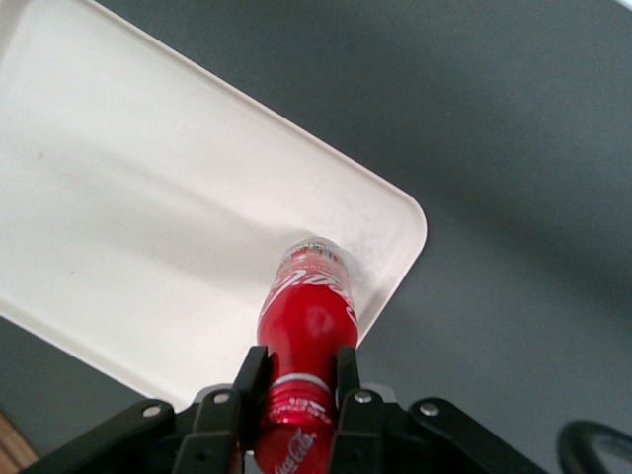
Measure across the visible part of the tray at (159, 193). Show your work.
Physical size ≈ 27.5 cm
Edge pixels: (71, 353), (233, 88)
Size in pixels = √((233 − 71)² + (353 − 88)²) = 311 px
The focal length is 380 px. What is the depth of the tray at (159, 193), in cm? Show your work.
Depth = focal length × physical size ÷ size in pixels = 380 × 27.5 ÷ 311 = 33.6 cm
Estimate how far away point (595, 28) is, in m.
0.295
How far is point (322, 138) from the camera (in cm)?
31.0
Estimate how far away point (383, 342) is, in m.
0.336
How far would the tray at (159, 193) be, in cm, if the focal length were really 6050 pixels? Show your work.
Depth = focal length × physical size ÷ size in pixels = 6050 × 27.5 ÷ 311 = 535.0 cm
